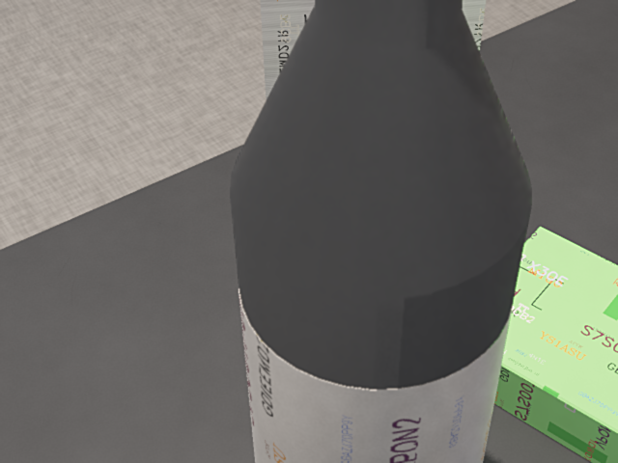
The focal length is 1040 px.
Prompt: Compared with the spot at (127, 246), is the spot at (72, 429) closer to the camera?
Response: Yes.

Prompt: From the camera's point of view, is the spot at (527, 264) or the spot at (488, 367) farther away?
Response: The spot at (527, 264).

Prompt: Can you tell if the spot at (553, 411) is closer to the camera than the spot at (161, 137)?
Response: Yes.

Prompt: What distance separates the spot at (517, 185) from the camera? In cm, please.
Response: Approximately 24.6 centimeters.

